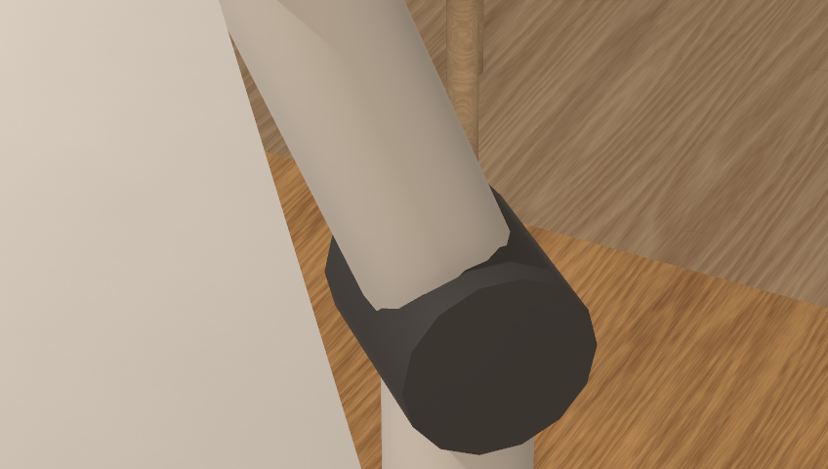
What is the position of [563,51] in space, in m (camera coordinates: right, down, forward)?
(0.153, -0.187, 2.959)

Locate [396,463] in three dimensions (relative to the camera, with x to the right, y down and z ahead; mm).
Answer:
(-7, 91, 1154)

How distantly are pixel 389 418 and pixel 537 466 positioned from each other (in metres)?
0.228

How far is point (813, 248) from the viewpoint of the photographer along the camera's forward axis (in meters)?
2.656

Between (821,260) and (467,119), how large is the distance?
375mm

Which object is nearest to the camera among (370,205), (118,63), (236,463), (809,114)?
(236,463)

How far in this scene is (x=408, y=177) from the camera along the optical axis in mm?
1052

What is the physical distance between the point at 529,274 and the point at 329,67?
0.125 metres

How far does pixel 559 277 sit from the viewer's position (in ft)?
3.638

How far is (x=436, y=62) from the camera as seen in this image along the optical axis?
115.82 inches

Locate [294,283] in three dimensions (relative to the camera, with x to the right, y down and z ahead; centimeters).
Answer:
(-2.6, 1.1, 62.1)

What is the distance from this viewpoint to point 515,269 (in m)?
1.086

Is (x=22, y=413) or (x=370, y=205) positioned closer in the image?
(x=22, y=413)

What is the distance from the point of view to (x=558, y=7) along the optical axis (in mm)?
3035

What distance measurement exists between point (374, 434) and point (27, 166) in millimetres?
734

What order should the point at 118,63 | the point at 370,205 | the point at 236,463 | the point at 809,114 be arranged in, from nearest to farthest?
1. the point at 236,463
2. the point at 118,63
3. the point at 370,205
4. the point at 809,114

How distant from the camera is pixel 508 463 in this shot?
3.763ft

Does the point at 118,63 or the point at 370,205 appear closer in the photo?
the point at 118,63

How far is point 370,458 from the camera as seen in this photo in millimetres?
1367

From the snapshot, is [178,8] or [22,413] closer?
[22,413]

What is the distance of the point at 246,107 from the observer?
682 millimetres

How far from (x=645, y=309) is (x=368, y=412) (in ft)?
0.537

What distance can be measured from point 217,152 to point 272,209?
0.028 m
